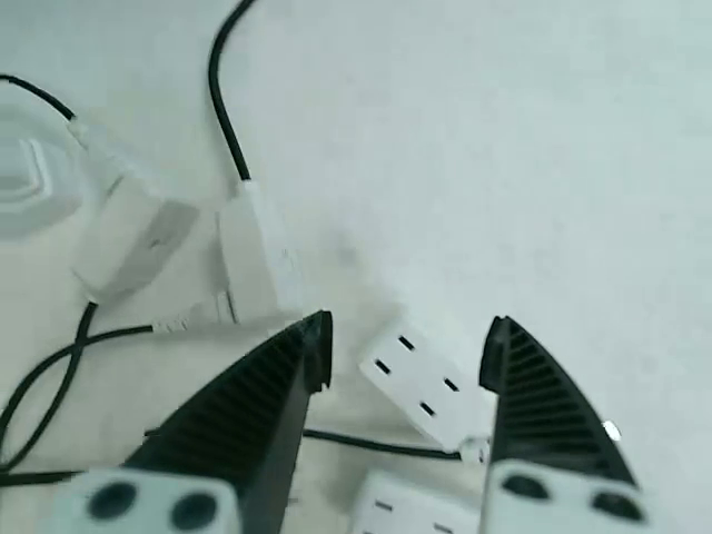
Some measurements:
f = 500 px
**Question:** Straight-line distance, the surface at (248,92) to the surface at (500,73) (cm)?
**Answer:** 10.9 cm

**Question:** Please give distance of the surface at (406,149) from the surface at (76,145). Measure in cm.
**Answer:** 15.4 cm

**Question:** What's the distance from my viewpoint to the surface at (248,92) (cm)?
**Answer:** 22.4 cm

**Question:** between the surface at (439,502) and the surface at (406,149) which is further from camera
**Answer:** the surface at (406,149)

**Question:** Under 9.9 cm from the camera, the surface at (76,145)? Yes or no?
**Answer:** no

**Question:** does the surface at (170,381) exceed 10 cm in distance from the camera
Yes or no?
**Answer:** yes

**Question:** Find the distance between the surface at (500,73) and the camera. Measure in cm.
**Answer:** 20.7 cm

